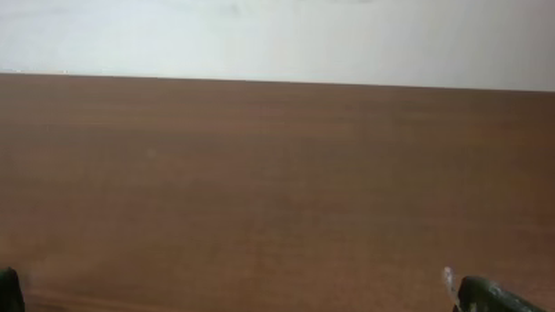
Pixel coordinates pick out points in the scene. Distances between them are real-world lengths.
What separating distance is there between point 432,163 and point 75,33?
49.1 centimetres

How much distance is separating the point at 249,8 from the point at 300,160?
0.236 metres

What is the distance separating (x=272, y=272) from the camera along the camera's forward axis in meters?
0.328

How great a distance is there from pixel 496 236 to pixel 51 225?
1.173 ft

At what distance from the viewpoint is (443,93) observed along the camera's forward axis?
60.0 centimetres

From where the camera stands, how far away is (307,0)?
56.4 cm

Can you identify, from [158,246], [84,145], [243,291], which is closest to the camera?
[243,291]

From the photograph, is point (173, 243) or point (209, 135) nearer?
point (173, 243)

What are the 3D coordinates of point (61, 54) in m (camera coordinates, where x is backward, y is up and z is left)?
(-0.614, 0.146, 0.311)

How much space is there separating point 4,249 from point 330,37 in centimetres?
44.2

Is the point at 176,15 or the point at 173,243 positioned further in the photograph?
the point at 176,15

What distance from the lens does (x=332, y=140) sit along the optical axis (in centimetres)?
49.0

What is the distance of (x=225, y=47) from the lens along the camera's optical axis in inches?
23.65

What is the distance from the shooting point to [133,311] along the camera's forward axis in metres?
0.294

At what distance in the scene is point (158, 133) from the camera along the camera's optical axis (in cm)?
49.1

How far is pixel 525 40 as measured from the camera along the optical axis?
1.905ft

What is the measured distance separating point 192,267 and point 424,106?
36.8 cm

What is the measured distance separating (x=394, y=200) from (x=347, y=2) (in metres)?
0.283

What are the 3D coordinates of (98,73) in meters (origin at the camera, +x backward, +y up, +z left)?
(-0.629, 0.120, 0.261)

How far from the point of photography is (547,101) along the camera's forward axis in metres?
0.587

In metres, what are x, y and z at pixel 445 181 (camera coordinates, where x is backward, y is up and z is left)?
(-0.432, -0.023, -0.155)

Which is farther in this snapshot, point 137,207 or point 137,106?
point 137,106

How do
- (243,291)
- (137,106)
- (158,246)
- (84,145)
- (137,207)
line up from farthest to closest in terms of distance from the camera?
(137,106), (84,145), (137,207), (158,246), (243,291)
